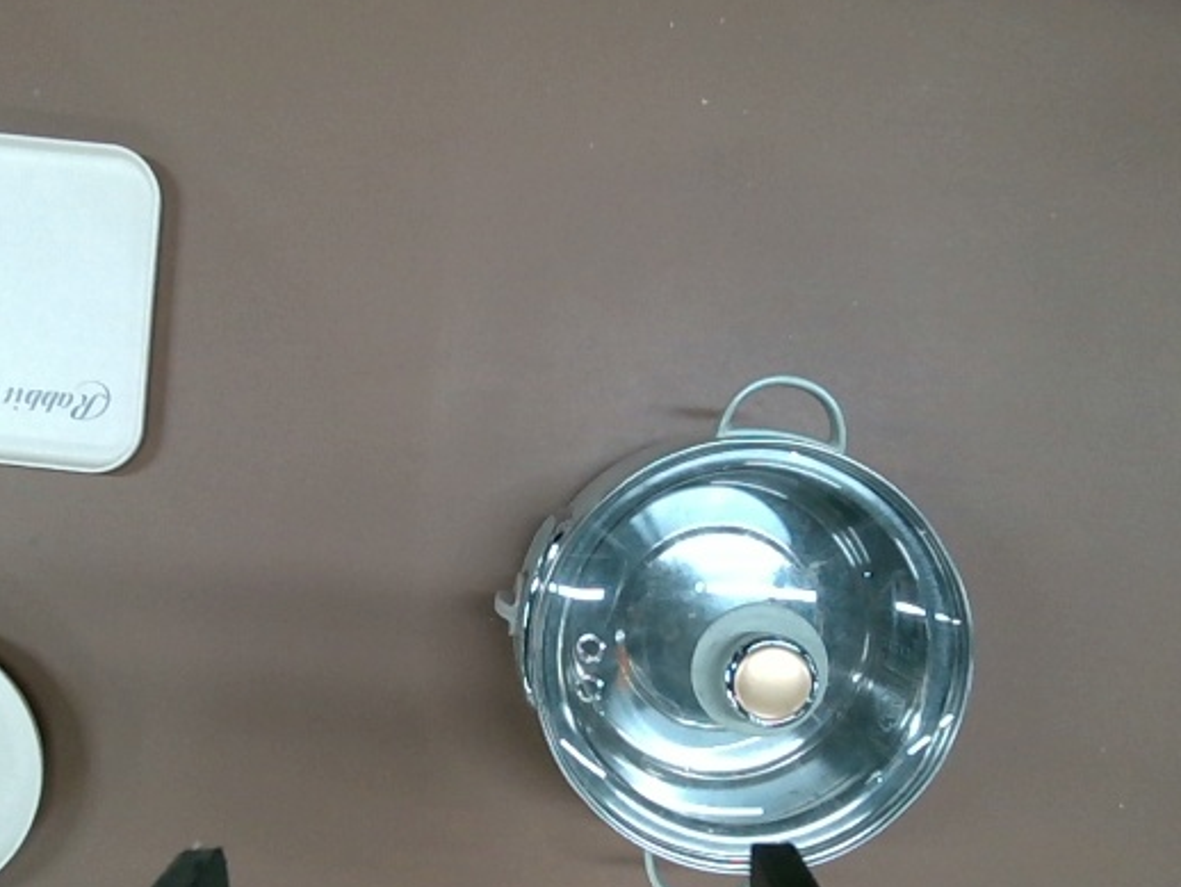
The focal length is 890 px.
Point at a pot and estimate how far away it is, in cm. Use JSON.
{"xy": [742, 628], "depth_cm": 44.1}
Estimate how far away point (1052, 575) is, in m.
0.605
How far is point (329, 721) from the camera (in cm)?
62.0
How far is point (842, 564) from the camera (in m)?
0.550
